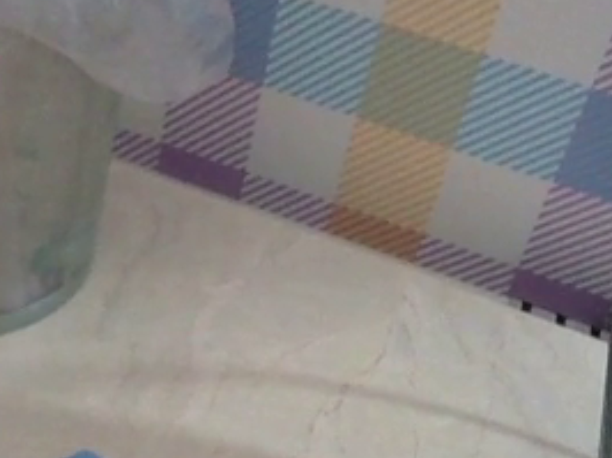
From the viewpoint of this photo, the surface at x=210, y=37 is 0.519 m away.
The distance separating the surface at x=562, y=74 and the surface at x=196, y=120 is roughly 0.328 m.
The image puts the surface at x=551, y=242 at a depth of 0.786 m.
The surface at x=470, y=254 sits 0.815 m from the camera.
